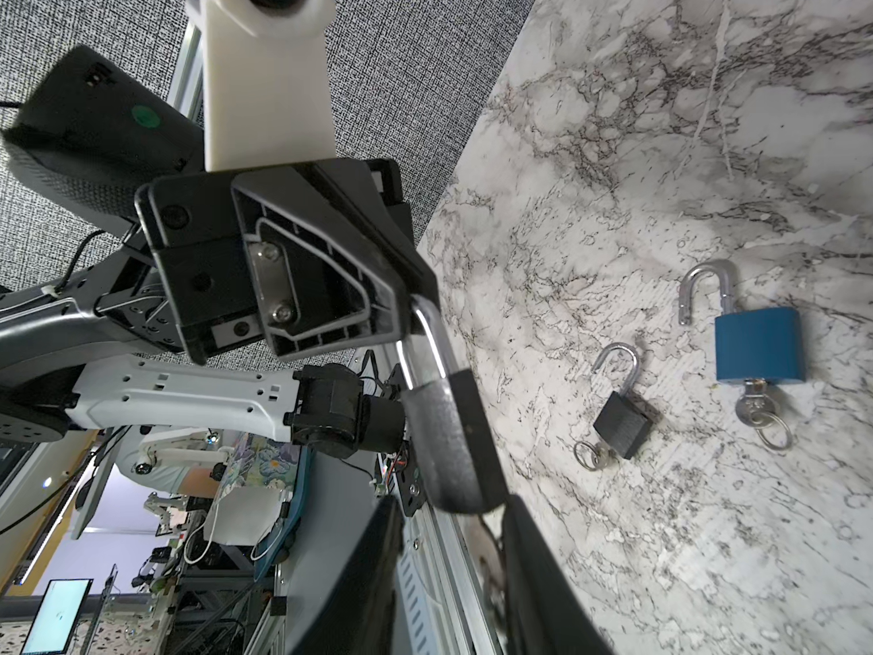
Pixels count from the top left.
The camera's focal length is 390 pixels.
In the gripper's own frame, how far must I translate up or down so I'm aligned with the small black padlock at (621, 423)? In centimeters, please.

Move the gripper 9.4 cm down.

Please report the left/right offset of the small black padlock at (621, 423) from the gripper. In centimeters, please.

My estimate is 11.2 cm right.

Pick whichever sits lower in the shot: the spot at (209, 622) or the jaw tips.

The spot at (209, 622) is lower in the shot.

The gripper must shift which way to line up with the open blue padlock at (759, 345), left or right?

For the open blue padlock at (759, 345), it's right.

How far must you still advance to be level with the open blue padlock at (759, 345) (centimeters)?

10.3 cm.

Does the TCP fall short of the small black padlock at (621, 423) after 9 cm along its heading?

Yes

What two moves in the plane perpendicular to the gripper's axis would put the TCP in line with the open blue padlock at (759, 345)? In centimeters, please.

Shift 16.0 cm right and 2.3 cm down.

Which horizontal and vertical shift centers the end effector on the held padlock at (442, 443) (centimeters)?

Shift 0.1 cm left and 2.2 cm up.

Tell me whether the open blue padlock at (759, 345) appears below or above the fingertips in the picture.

In the picture, the open blue padlock at (759, 345) is above the fingertips.

